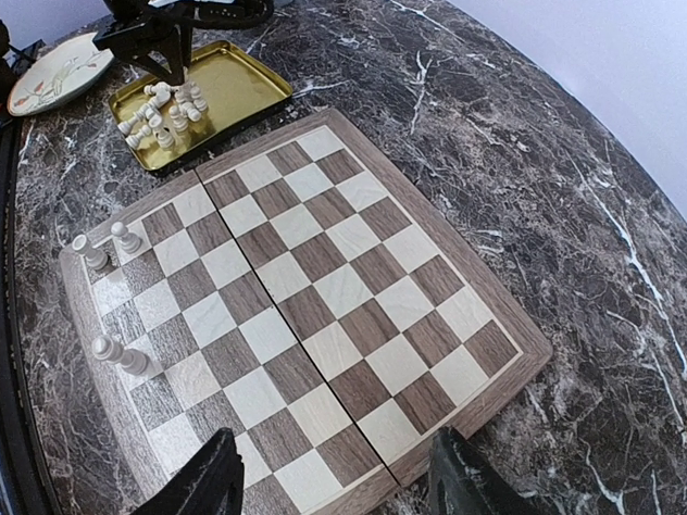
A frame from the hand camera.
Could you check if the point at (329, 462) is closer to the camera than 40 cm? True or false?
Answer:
True.
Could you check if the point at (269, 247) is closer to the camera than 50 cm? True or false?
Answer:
True.
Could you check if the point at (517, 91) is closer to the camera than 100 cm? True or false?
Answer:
True.
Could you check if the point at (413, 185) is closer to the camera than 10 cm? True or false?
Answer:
False.
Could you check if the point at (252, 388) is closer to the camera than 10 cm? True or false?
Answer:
False.
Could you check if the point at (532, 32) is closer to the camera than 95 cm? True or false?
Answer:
True.
